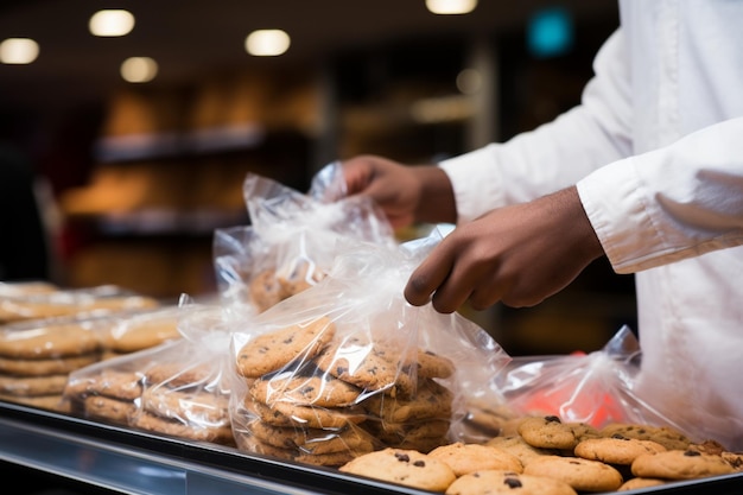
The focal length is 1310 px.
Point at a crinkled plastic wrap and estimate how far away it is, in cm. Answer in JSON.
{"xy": [356, 363], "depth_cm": 92.2}
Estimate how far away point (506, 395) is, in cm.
110.2
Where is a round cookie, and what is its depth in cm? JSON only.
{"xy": [312, 438], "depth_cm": 90.6}
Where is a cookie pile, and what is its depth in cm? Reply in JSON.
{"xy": [337, 395], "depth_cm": 90.4}
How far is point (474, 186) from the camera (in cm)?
128.9
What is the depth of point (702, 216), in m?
0.869
